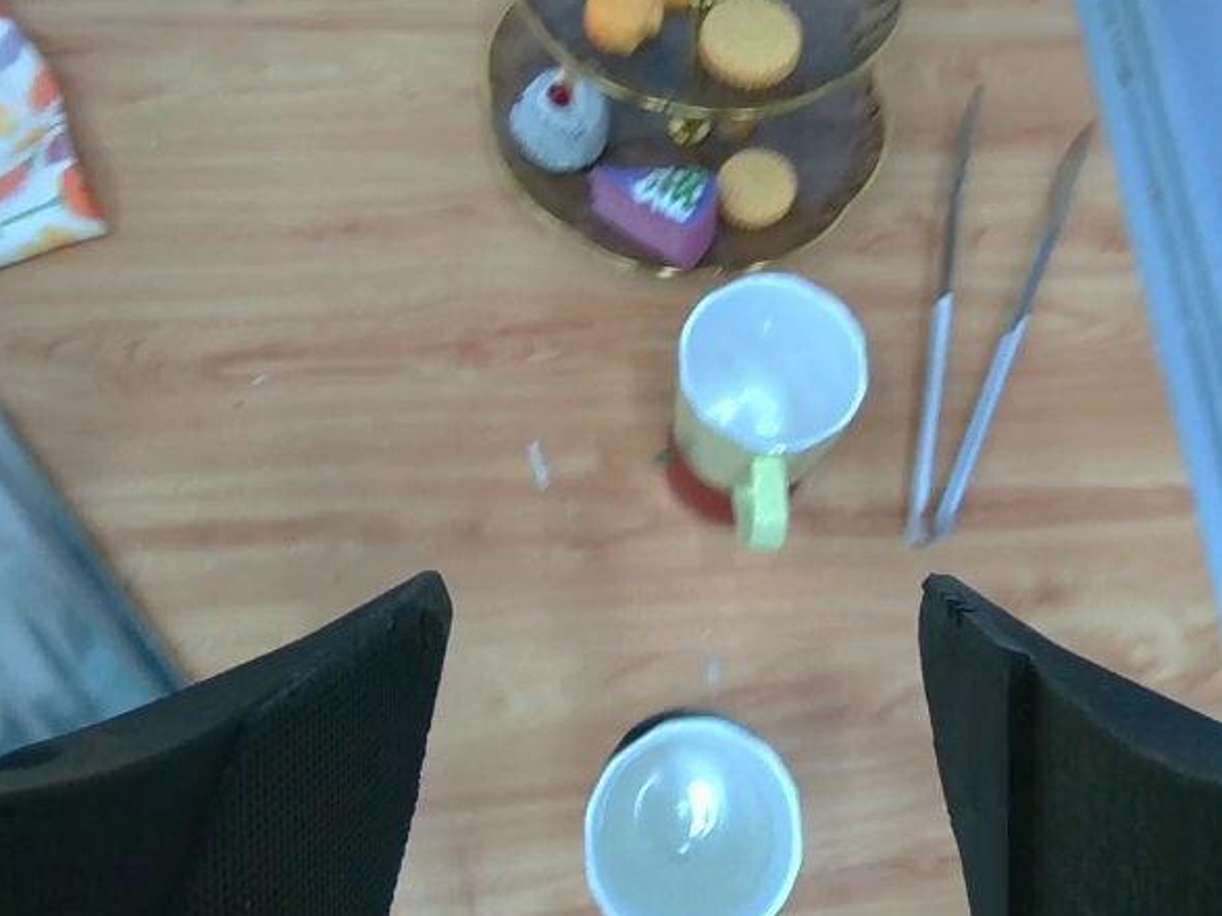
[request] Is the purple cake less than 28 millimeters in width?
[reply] No.
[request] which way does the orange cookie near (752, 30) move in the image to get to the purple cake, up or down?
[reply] Down.
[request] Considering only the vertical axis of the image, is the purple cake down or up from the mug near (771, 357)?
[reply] Up.
